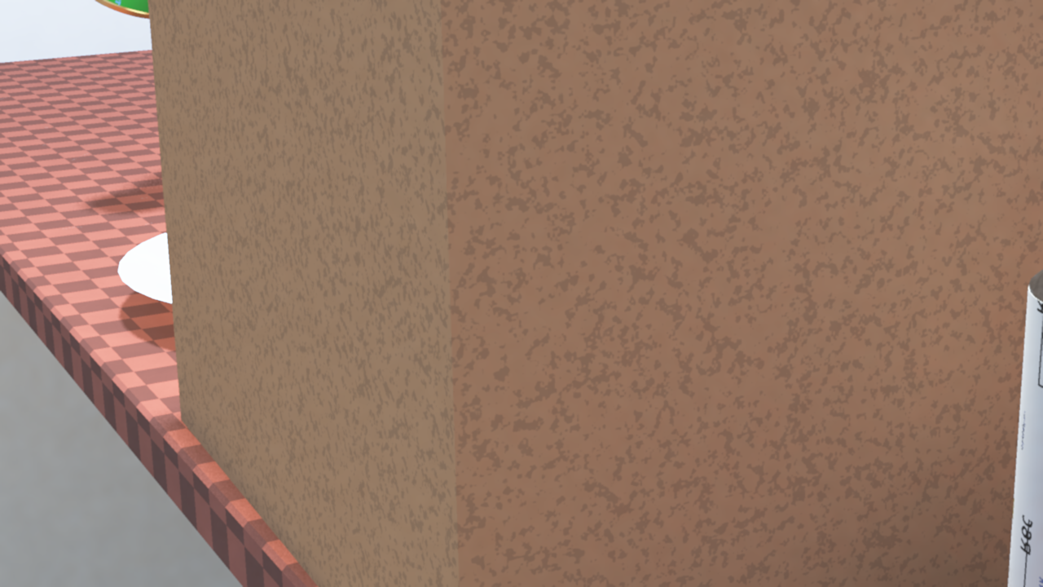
- camera depth of pixel (340,475) (cm): 53.6
- camera depth of pixel (513,442) (cm): 45.0
- camera depth of pixel (495,330) (cm): 43.9
- camera depth of pixel (226,125) (cm): 60.0
- camera depth of pixel (164,374) (cm): 78.7
- camera depth of pixel (205,393) (cm): 68.3
- pixel (340,11) camera depth (cm): 47.6
